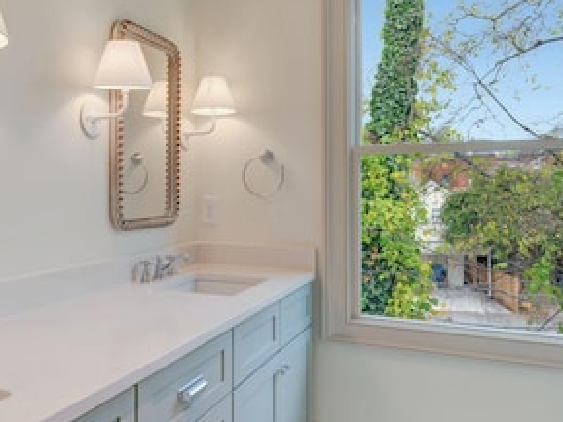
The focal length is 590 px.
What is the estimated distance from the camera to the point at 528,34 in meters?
2.45

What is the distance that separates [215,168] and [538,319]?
55.1 inches

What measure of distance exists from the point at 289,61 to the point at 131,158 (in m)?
0.87

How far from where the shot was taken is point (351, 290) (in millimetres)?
2609

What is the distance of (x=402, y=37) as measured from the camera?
259 centimetres

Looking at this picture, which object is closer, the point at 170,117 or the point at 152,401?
the point at 152,401

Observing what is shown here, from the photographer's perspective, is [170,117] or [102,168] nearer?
[102,168]

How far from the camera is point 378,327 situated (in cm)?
257

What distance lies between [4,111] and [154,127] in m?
0.86

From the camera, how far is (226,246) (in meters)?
2.72

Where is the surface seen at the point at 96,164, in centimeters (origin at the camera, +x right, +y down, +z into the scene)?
(-65, -17, 198)

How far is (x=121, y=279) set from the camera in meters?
2.12

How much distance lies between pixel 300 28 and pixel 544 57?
2.99 ft

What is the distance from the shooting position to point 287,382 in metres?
2.26

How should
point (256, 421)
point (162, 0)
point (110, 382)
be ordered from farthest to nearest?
point (162, 0) > point (256, 421) > point (110, 382)

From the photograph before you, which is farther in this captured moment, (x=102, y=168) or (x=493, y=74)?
(x=493, y=74)

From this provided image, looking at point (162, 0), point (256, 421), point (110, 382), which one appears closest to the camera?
point (110, 382)

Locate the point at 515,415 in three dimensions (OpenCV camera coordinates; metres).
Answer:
(0.83, 0.75, 2.46)

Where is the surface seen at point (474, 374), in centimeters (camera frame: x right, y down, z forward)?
(70, 62, 250)

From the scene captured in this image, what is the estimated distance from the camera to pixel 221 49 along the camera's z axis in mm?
2711

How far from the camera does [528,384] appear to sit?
8.05ft

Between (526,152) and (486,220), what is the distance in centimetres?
29

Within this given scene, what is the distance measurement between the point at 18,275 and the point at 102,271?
0.41 metres
